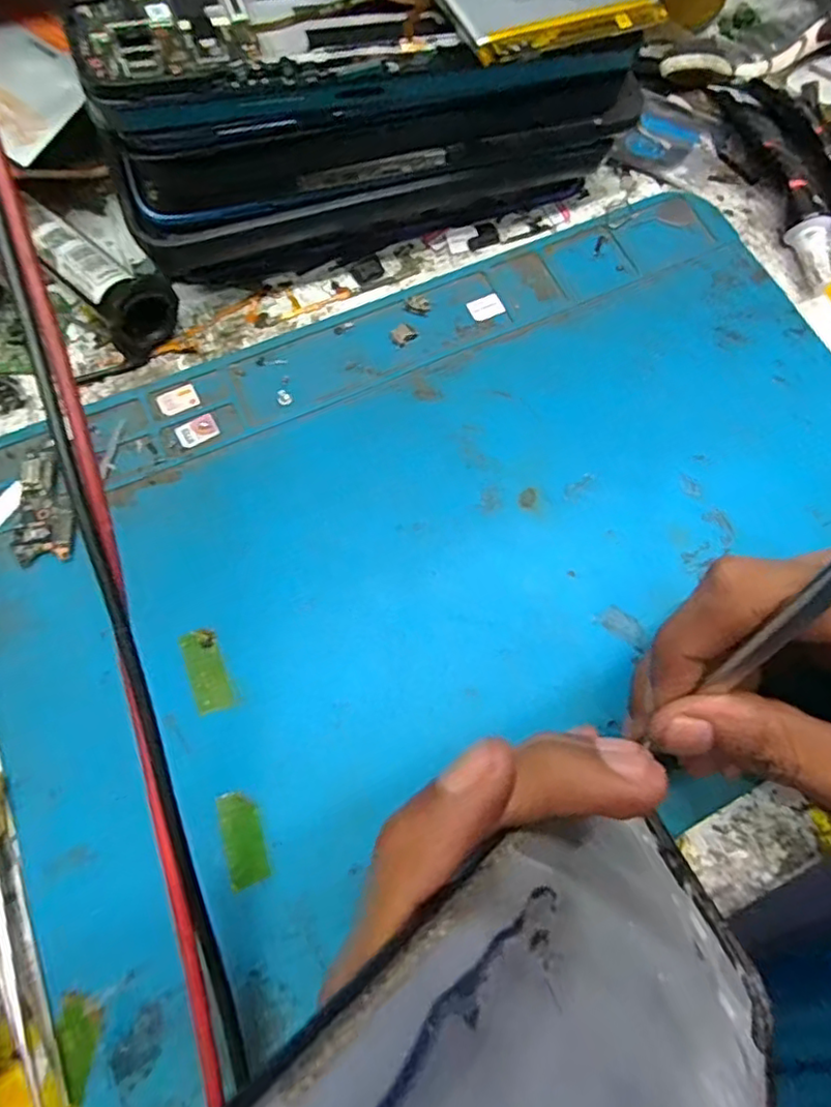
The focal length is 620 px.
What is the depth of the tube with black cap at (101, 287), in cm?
21.7
